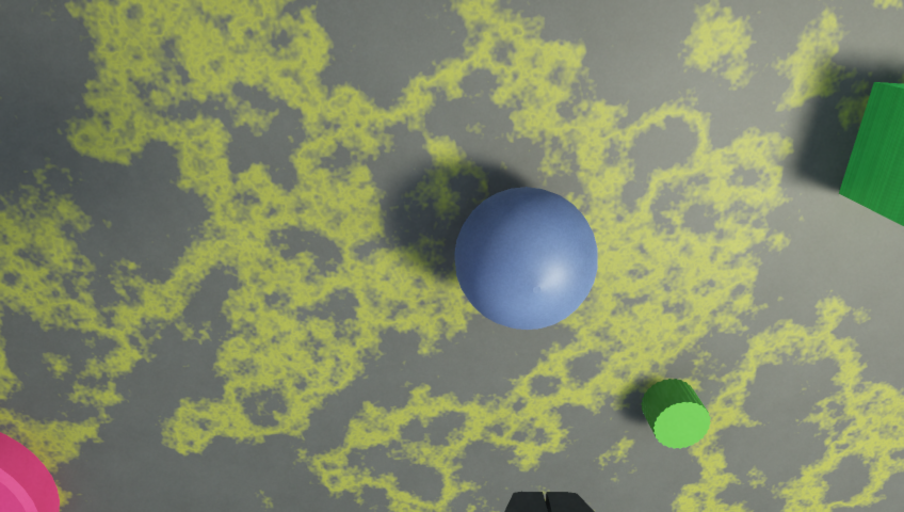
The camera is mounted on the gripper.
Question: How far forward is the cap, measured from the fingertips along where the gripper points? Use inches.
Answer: Around 5.5 inches

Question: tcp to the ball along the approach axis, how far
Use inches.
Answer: Around 4.1 inches

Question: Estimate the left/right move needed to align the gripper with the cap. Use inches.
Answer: 3.4 inches right

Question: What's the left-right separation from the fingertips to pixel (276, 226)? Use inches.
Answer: 3.7 inches left

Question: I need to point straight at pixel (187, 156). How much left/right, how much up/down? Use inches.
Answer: 5.0 inches left, 1.2 inches up

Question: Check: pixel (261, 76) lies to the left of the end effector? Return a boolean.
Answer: True

